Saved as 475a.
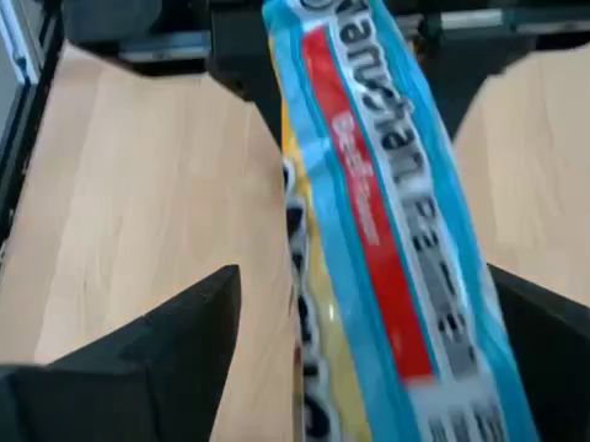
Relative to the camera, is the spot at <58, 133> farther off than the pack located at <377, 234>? Yes
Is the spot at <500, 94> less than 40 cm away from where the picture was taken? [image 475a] Yes
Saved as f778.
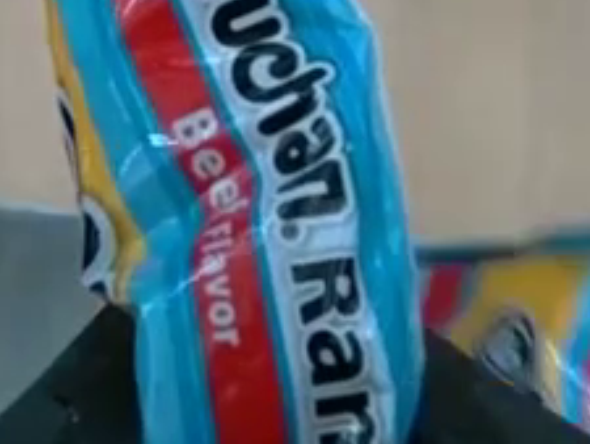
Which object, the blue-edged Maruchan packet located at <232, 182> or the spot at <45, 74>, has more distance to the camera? spot at <45, 74>
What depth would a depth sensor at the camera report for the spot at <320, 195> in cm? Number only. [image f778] 7.1
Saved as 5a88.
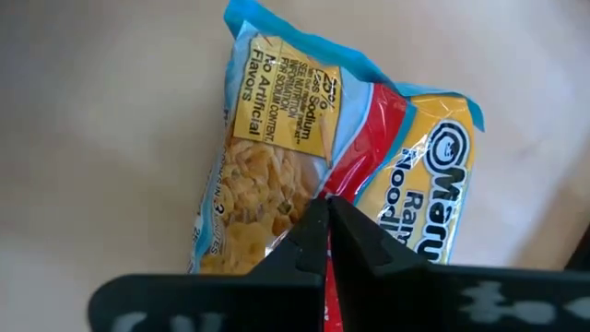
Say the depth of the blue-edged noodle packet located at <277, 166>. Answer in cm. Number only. 10.4
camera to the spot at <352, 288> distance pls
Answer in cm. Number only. 7.2
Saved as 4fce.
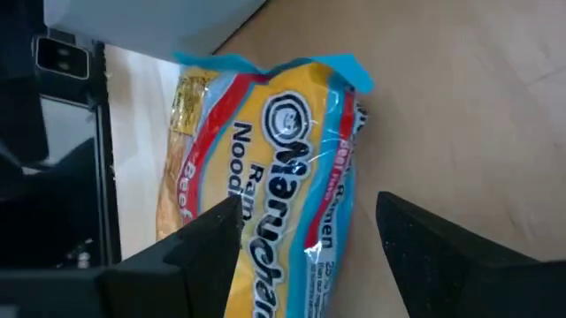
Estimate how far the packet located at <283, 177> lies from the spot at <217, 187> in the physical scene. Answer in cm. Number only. 3.1
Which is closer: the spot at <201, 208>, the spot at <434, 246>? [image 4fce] spot at <434, 246>
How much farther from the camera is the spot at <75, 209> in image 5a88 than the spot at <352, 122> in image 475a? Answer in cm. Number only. 4.7
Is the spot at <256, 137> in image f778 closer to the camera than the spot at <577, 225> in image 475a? Yes
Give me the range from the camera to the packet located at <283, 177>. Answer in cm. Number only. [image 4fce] 10.3
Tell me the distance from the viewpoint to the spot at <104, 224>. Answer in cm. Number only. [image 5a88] 12.1
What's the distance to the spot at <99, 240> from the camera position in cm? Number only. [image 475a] 31.1
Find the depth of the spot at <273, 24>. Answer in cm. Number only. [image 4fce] 15.8
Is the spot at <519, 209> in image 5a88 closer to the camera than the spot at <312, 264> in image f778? No
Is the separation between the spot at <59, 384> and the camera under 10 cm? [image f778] Yes
